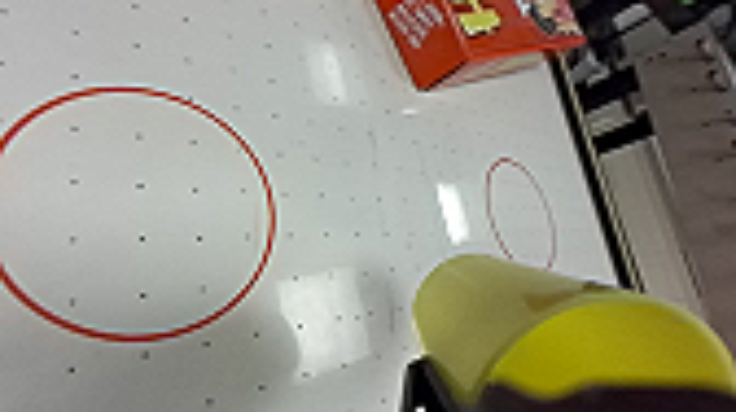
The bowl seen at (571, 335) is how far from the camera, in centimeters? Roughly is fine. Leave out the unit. 14
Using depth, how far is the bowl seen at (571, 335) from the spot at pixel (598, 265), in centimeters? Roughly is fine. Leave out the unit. 41
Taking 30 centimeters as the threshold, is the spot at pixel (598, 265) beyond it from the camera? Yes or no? yes
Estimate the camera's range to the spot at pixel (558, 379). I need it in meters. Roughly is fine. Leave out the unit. 0.15
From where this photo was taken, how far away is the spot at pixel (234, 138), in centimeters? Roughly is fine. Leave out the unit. 22
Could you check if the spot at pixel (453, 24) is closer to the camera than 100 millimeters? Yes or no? no
